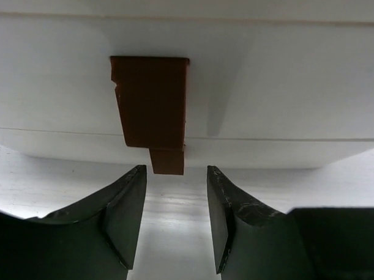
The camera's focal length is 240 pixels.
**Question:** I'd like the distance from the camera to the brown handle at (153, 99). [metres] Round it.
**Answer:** 0.07 m, roughly.

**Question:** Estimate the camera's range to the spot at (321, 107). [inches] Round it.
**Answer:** Looks like 4 in.

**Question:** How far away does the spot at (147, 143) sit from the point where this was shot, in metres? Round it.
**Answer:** About 0.08 m.

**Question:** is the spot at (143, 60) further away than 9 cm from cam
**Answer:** No

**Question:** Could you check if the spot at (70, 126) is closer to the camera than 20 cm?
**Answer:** Yes

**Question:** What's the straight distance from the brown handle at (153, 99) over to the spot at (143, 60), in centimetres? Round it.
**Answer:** About 1 cm.

